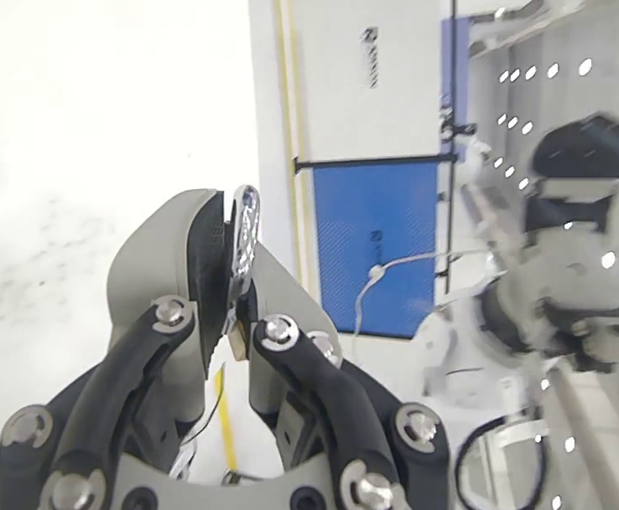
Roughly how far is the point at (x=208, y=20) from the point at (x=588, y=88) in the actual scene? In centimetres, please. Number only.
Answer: 689
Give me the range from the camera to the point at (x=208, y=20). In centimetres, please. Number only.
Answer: 44
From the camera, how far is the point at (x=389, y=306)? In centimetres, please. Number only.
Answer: 388
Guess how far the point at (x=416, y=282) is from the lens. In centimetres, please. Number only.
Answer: 366
